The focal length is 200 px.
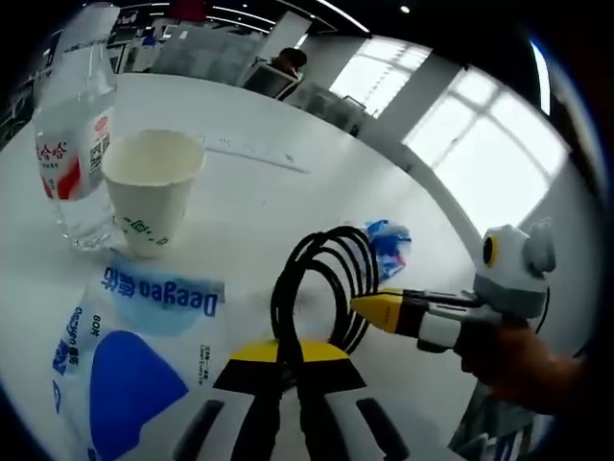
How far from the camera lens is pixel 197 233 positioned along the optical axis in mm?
181

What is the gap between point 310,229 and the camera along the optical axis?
0.266 meters

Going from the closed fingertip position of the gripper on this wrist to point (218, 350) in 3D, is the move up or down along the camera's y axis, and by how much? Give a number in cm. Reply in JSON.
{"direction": "down", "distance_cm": 2.3}

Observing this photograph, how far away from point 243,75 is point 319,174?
1.812m

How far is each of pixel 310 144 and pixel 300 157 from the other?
120 mm

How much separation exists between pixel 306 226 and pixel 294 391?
195 mm

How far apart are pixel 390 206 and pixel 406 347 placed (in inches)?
14.95

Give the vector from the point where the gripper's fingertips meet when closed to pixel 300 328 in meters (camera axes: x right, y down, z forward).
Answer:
(0.006, 0.026, 0.050)

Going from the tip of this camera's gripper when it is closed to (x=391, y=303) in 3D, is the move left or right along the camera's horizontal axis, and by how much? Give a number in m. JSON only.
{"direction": "right", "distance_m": 0.075}

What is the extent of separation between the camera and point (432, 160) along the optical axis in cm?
197.9

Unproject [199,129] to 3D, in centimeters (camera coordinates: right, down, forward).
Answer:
(-17.8, -20.8, 29.5)

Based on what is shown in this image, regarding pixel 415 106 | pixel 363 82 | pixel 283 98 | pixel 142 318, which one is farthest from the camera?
pixel 363 82

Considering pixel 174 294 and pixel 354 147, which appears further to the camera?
pixel 354 147

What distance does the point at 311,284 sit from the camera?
212mm

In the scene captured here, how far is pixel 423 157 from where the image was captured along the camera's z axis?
6.822 feet

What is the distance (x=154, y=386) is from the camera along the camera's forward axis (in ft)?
0.267

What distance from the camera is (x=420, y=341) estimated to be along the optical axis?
123mm

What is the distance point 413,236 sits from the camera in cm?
45.3

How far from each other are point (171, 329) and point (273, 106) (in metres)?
0.734

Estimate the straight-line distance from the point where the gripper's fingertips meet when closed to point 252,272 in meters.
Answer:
0.078

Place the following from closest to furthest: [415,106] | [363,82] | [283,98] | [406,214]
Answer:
[406,214], [283,98], [415,106], [363,82]

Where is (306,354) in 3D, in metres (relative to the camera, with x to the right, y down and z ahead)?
(0.004, 0.053, 0.087)

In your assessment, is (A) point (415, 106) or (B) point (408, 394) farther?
(A) point (415, 106)

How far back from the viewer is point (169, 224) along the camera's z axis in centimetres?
13.1

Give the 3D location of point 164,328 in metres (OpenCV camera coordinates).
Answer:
(-0.092, 0.058, 0.110)

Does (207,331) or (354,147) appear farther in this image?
(354,147)

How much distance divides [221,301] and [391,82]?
12.452 feet
